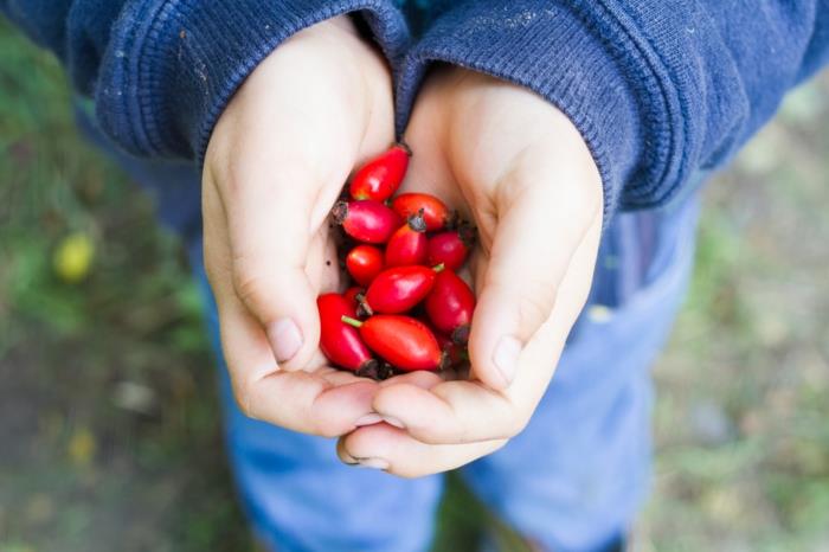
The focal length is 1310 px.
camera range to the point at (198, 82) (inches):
12
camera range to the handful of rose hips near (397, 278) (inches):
13
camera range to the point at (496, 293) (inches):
11
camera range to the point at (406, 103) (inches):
13
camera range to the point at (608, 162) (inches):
12
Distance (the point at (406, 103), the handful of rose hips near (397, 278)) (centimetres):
5
